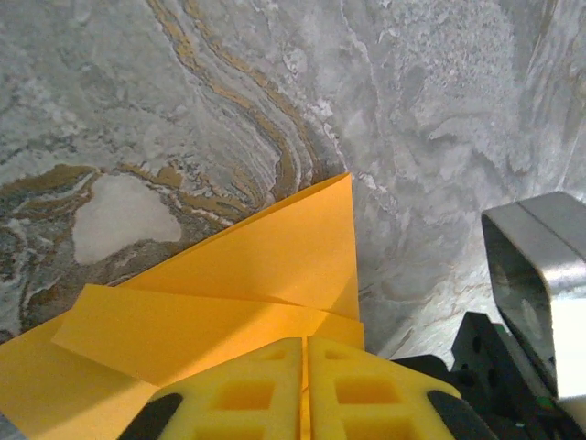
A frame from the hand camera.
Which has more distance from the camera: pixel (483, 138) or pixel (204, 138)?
Pixel (483, 138).
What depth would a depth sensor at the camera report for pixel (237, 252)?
92 millimeters.
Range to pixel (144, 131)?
71 millimeters.
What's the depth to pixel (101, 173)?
68 millimeters.
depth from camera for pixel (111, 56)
63 millimeters.
